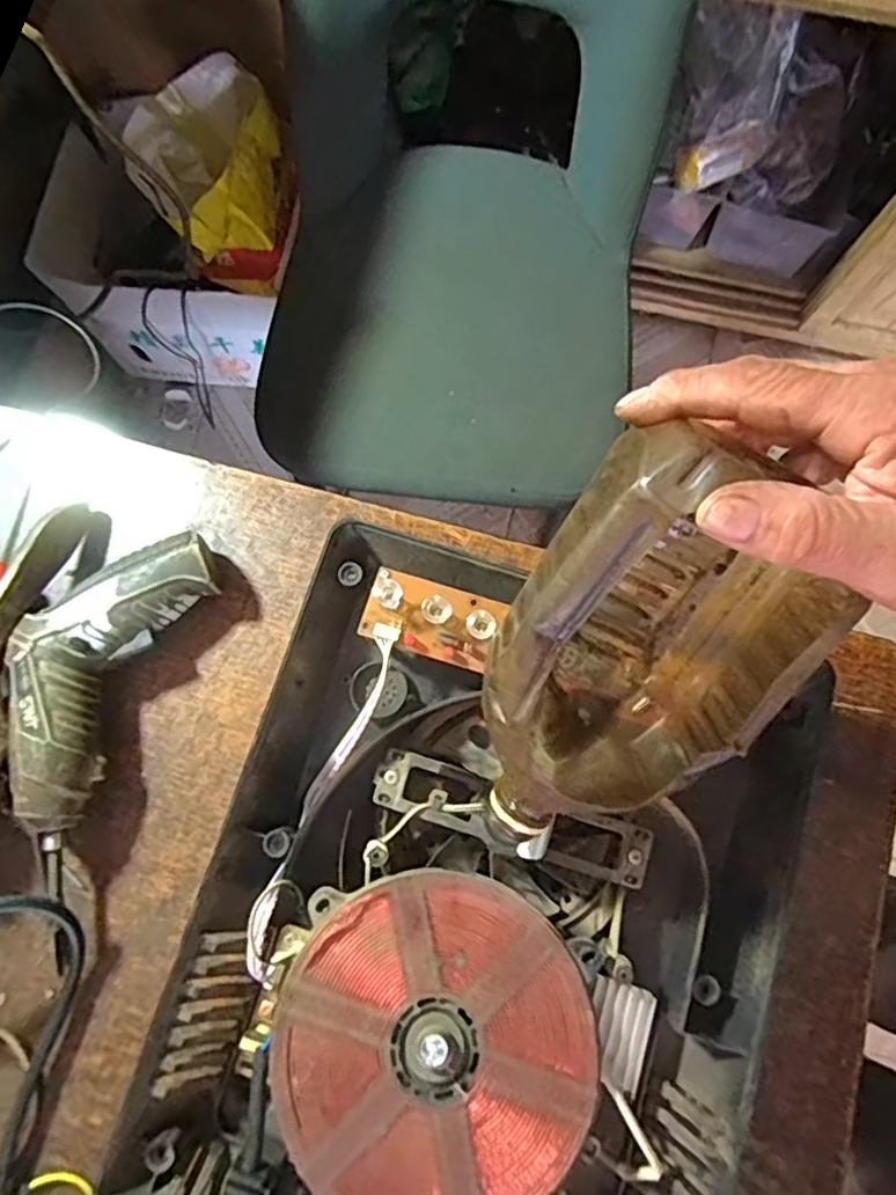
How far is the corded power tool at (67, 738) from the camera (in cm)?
39.6
